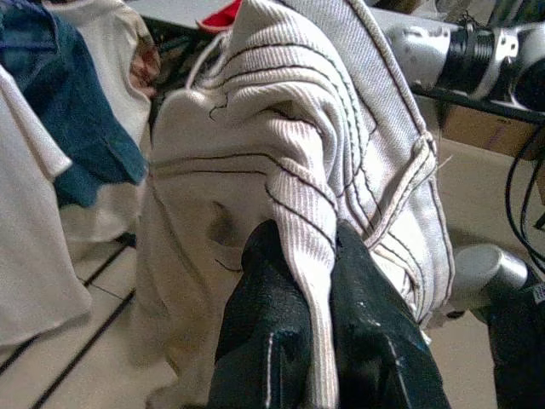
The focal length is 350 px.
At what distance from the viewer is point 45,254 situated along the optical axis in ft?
2.296

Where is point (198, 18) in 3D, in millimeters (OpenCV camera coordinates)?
(-188, -449, 817)

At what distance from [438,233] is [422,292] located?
0.97 inches

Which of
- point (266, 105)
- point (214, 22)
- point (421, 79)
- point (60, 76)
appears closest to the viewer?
point (266, 105)

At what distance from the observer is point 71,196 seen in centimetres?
71.0

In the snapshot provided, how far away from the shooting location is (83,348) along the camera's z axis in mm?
935

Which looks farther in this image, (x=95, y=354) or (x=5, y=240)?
(x=95, y=354)

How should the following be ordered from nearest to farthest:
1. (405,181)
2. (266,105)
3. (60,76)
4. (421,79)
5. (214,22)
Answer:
(266,105)
(405,181)
(421,79)
(60,76)
(214,22)

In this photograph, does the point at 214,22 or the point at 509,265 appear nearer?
the point at 509,265

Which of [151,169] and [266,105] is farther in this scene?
[151,169]

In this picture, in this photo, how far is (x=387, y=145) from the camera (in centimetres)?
11.8

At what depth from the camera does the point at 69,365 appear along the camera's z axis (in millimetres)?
903

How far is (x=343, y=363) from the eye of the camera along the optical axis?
60 mm

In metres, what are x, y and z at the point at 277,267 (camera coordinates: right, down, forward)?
(0.000, 0.011, 0.064)

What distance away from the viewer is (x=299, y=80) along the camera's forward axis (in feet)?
0.264

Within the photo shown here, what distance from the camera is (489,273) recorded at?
1.320 ft

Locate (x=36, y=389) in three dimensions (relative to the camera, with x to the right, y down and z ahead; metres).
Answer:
(-0.603, 0.455, 0.860)

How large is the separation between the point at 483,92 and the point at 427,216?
255 mm

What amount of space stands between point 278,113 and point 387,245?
0.063 meters

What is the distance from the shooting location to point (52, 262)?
28.51 inches

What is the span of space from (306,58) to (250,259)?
5.0 cm

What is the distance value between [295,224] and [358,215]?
0.161ft
